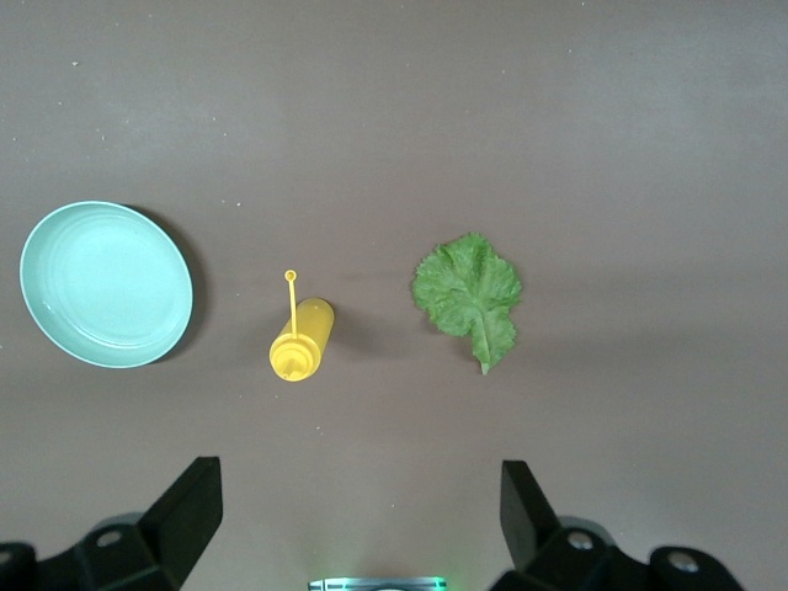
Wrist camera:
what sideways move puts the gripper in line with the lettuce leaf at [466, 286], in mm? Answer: 95 mm to the right to line up with the lettuce leaf at [466, 286].
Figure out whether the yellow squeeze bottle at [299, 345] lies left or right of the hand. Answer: The answer is left.
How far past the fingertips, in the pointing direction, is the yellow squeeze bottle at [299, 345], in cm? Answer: 27.0 cm forward.
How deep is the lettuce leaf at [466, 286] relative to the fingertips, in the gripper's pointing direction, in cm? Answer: The lettuce leaf at [466, 286] is 39.8 cm ahead.
